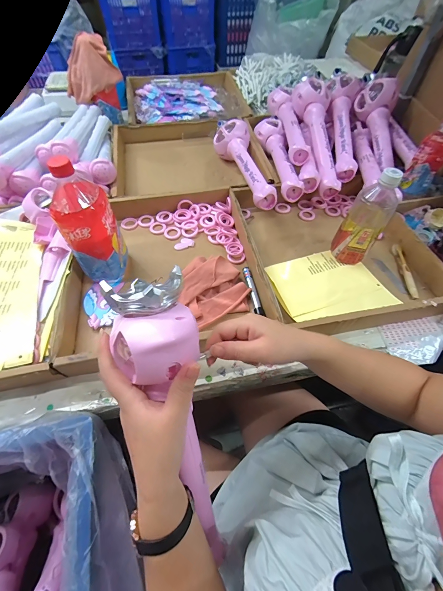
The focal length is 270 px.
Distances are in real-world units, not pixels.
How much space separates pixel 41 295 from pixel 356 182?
72.7cm

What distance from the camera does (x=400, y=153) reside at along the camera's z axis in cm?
67.6

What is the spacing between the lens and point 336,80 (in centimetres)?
70.1

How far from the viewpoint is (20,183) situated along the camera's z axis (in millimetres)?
558

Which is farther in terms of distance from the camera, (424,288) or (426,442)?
(424,288)

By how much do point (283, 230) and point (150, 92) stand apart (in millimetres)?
753

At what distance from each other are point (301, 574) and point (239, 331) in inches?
8.05

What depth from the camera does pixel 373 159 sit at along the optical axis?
63.3cm

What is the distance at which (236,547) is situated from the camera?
34.7cm

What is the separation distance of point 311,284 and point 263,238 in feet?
0.496

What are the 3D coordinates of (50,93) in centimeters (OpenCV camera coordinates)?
(-53.4, -63.1, 83.3)

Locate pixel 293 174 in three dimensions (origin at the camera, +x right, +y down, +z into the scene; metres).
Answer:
(0.158, -0.264, 0.583)

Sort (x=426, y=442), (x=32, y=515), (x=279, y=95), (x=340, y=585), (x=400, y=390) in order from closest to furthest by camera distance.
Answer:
(x=340, y=585) → (x=426, y=442) → (x=400, y=390) → (x=32, y=515) → (x=279, y=95)

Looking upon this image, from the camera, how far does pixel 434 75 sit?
1.958ft

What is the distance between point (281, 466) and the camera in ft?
1.225

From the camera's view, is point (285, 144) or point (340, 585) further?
point (285, 144)

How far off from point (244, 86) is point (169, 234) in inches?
26.28

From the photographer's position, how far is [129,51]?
1.725 m

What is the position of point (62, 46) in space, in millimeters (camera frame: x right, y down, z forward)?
(-598, -938, 1005)

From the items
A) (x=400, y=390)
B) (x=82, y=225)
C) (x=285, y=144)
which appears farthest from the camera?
(x=285, y=144)

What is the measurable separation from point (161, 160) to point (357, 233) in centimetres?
57.4

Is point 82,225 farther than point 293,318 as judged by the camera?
No

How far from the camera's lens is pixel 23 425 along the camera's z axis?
1.206 feet
